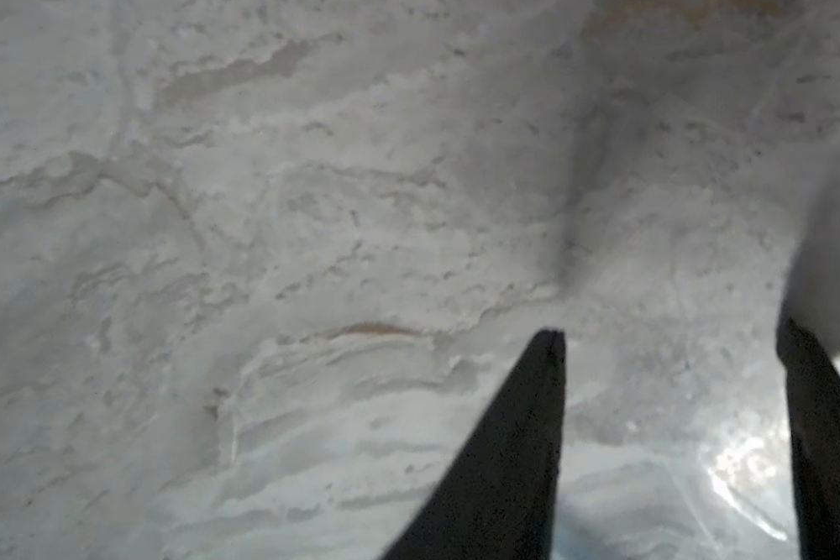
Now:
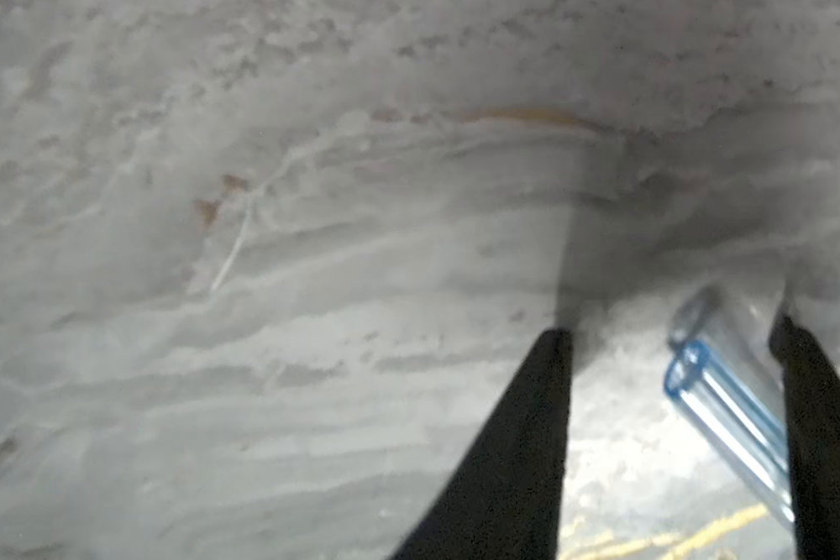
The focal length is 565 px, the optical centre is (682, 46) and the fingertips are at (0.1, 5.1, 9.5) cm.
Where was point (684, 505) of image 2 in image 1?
out of view
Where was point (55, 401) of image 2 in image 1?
[179, 535]
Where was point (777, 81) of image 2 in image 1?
[517, 284]
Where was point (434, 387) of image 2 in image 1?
[377, 519]
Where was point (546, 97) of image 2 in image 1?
[372, 316]
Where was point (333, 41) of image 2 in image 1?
[238, 296]
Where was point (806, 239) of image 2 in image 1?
[581, 399]
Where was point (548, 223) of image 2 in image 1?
[404, 402]
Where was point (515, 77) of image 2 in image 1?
[348, 305]
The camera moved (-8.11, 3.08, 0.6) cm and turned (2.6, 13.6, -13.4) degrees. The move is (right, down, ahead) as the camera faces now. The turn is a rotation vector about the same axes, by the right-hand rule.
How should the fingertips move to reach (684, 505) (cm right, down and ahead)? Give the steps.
Match in image 1: out of view, so can't triangulate
Depth by eye ≈ 10.2 cm
Right of the camera ≈ 0.0 cm
Down from the camera ≈ 7.8 cm
Offset = (right, down, depth) − fingertips = (0.0, 7.8, 10.2) − (0.1, 5.1, 9.5) = (-0.1, 2.7, 0.7) cm
Between the fingers? no
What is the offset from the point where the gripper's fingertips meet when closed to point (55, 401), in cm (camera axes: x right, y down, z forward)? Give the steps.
Match in image 1: (179, 535)
Lens distortion: small
Corrected for the turn = (179, 535) rotated by (-2.6, -13.6, 13.4) degrees = (-337, 565)
Parallax in x = -337 − 55 = -392 px
Pixels from centre = -337 − 682 = -1019 px
Depth = (focal length × move right − pixels from centre × move ahead) / parallax = (565 × (-8.11) − (-1019) × 0.6) / (-392) = (-4582.15 − (-611.4)) / (-392) = -3970.75 / (-392) = 10.1 cm
Right of the camera ≈ -11.2 cm
Down from the camera ≈ 6.0 cm
Offset = (right, down, depth) − fingertips = (-11.2, 6.0, 10.1) − (0.1, 5.1, 9.5) = (-11.3, 0.9, 0.6) cm
Between the fingers? no
